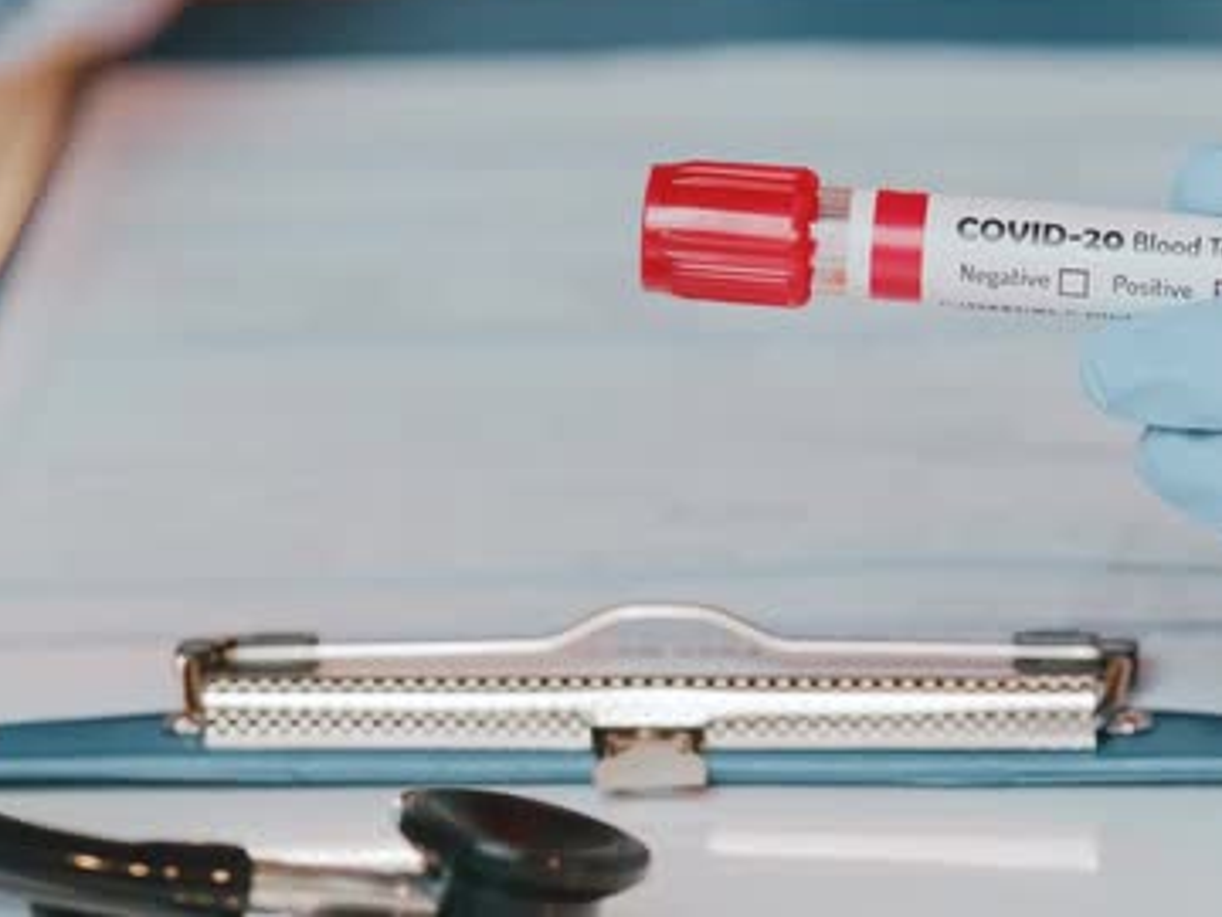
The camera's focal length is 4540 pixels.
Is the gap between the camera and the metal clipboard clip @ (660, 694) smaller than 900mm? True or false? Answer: true
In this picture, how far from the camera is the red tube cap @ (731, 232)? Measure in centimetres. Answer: 49.0cm
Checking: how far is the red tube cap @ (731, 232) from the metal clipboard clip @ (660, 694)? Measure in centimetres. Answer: 5.4cm
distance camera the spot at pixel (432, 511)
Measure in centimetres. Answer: 55.2cm
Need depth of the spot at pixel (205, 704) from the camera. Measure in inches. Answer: 20.1in
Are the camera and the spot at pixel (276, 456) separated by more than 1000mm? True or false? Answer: false
